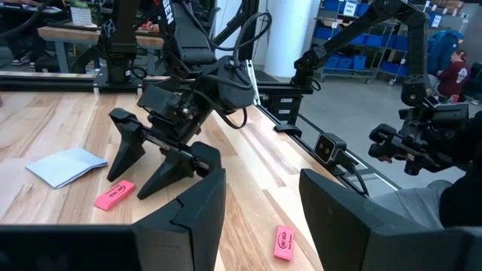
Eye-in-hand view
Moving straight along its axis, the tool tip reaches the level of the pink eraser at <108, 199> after 15.6 cm.
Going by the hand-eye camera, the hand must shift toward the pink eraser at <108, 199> down.
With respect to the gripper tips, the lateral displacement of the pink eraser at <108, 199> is 17.6 cm to the left.
